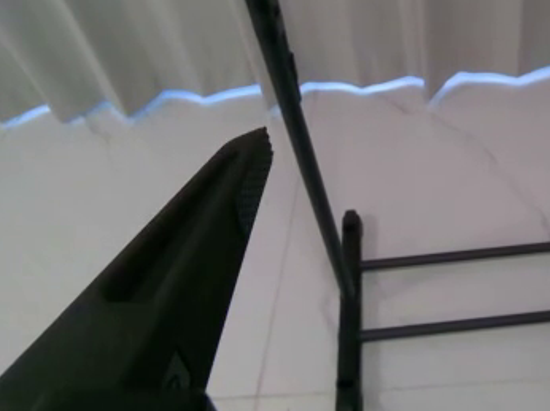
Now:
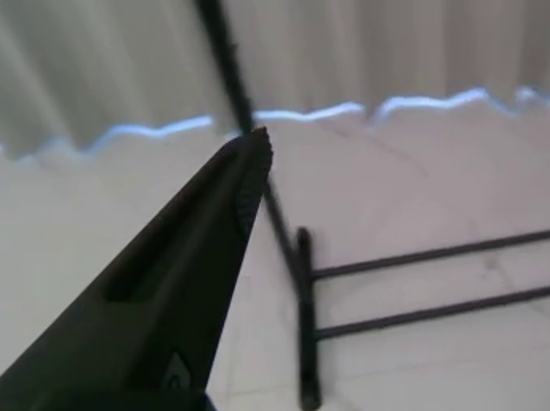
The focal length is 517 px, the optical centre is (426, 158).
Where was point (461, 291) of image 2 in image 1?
[530, 298]
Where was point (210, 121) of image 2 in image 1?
[259, 91]
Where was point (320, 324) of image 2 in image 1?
[366, 324]
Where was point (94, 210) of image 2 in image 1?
[137, 179]
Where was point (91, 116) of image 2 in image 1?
[141, 81]
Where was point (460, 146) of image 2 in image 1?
[532, 130]
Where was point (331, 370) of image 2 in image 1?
[375, 379]
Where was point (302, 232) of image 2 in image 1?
[351, 216]
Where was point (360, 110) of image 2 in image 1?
[421, 85]
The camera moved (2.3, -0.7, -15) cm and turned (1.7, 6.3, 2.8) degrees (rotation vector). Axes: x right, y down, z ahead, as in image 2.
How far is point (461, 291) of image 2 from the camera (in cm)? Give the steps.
In image 1: (530, 298)
Lens distortion: small
With the camera's turn undone = (530, 298) rotated by (-1.7, -6.3, -2.8) degrees = (480, 308)
Disparity in x = 480 - 461 = 19 px
Pixels from centre = 480 - 426 = 54 px
Depth = (focal length * move right - pixels from centre * move ahead) / disparity = (517 * 2.3 - 54 * (-15)) / 19 = (1189.1 - (-810)) / 19 = 1999.1 / 19 = 105.2 cm
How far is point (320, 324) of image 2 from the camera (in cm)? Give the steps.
In image 1: (366, 324)
Lens distortion: small
With the camera's turn undone = (366, 324) rotated by (-1.7, -6.3, -2.8) degrees = (315, 349)
Disparity in y = 349 - 324 = 25 px
Pixels from centre = 349 - 158 = 191 px
Depth = (focal length * move down - pixels from centre * move ahead) / disparity = (517 * (-0.7) - 191 * (-15)) / 25 = (-361.9 - (-2865)) / 25 = 2503.1 / 25 = 100.1 cm
